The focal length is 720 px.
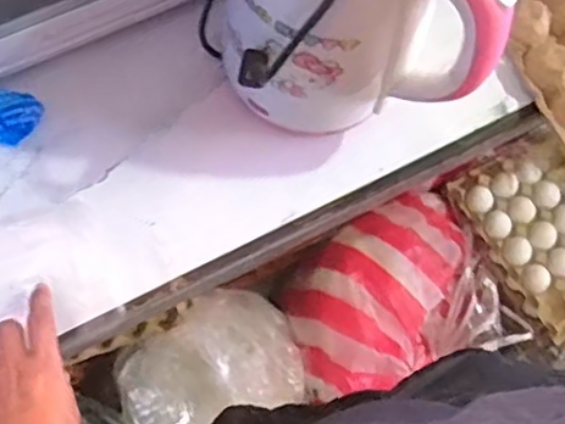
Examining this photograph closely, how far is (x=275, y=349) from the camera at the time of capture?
1082 mm

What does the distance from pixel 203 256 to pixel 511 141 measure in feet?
2.38

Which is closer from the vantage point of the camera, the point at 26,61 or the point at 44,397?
the point at 44,397

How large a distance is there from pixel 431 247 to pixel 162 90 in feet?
1.97

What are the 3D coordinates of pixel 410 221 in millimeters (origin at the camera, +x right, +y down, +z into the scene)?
(199, 14, 1137)

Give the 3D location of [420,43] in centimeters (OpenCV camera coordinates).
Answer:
(10.4, -12.8, 54.6)

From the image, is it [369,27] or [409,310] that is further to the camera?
[409,310]

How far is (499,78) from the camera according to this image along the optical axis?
65.9 centimetres

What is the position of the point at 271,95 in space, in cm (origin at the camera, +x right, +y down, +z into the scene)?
(-0.9, -9.1, 56.5)

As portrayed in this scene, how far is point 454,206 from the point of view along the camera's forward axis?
1.15 meters

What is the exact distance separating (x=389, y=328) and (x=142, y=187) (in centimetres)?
56.9

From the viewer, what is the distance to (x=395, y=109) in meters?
0.64

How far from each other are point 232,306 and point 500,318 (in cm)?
40.9

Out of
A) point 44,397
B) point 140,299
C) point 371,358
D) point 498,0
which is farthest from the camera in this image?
point 371,358

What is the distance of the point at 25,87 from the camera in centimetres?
62.1

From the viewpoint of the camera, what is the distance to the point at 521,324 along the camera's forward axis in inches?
44.05

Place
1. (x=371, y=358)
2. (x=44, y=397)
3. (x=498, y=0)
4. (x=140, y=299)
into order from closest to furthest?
(x=498, y=0) < (x=44, y=397) < (x=140, y=299) < (x=371, y=358)

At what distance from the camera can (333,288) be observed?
111.8 centimetres

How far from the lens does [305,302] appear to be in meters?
1.22

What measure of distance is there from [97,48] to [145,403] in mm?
615

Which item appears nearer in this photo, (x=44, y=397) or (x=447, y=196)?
(x=44, y=397)

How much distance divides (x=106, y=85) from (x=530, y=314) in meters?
0.79

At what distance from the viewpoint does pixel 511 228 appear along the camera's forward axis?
112.4cm
